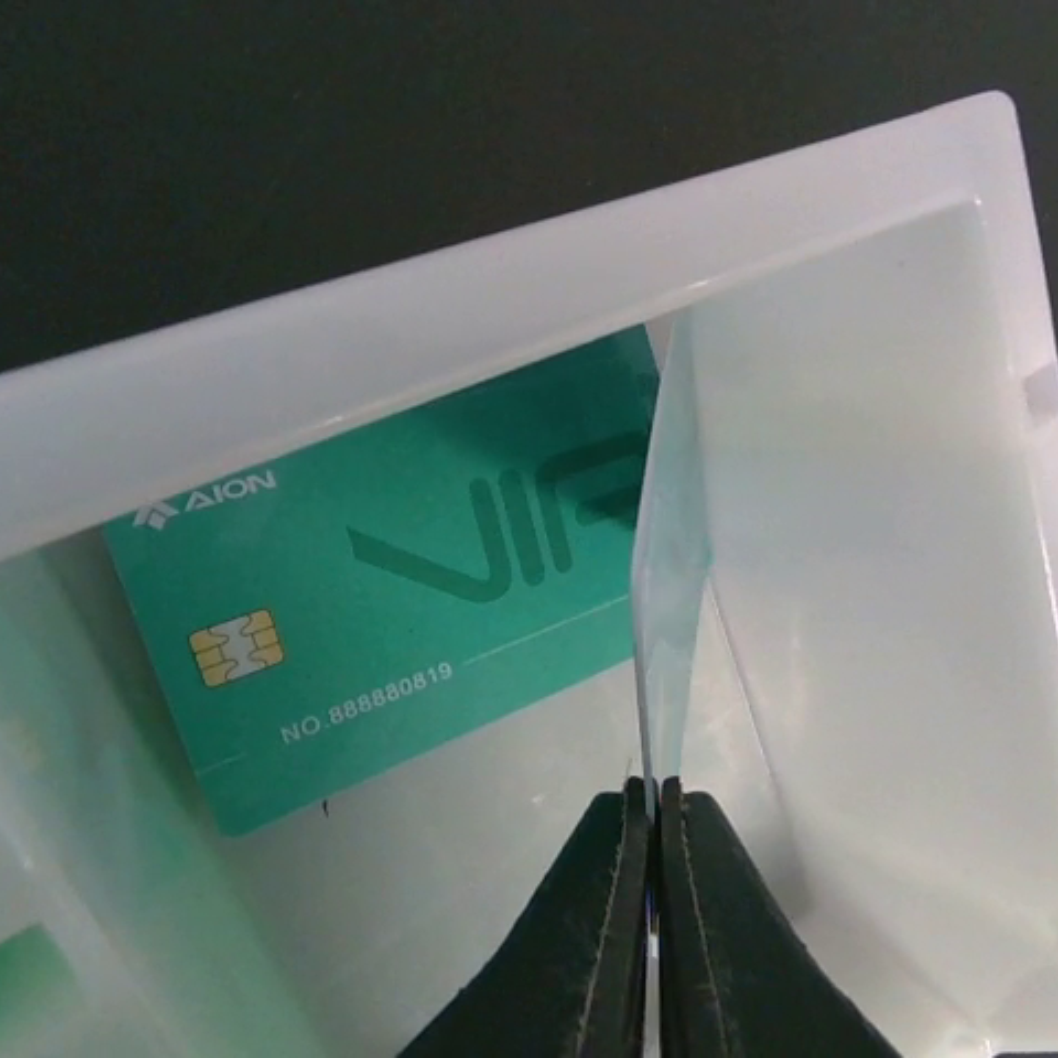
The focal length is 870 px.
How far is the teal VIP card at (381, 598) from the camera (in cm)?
13.6
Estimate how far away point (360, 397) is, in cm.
6.1
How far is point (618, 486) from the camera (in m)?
0.154
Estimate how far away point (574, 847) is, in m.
0.076
